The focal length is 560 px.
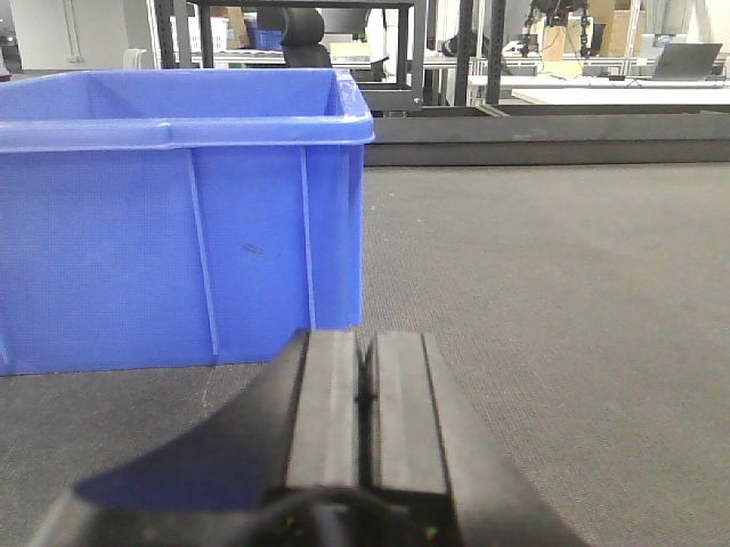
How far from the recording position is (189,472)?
2.70 inches

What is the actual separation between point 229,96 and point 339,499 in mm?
727

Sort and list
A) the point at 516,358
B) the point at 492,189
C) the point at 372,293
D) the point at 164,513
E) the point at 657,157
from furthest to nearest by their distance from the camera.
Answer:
1. the point at 657,157
2. the point at 492,189
3. the point at 372,293
4. the point at 516,358
5. the point at 164,513

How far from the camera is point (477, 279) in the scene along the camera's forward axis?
0.532 metres

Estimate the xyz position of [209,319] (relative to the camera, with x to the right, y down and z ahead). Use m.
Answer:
(-0.093, 0.047, 0.372)

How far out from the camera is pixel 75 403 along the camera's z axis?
35.2cm

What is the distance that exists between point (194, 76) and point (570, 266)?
1.652 ft

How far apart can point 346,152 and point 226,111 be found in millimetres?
458

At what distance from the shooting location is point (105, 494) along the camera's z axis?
62mm

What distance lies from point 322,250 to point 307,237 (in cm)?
1.5

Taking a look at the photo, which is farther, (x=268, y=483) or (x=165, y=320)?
(x=165, y=320)

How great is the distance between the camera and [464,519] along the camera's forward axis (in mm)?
66

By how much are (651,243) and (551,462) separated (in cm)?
41.1

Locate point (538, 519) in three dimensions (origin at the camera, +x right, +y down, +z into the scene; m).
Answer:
(0.022, 0.032, 0.066)

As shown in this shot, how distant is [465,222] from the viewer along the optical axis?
0.687 m

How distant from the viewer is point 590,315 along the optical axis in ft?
1.530

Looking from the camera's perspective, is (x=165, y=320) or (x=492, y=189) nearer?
(x=165, y=320)

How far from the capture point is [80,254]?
1.127 feet

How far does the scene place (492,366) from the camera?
390 mm

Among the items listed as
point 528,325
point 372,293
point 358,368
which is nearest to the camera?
point 358,368

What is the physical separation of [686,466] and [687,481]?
1.2 cm

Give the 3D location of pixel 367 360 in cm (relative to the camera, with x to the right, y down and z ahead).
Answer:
(0.3, 2.3, 11.4)

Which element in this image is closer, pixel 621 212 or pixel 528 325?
pixel 528 325
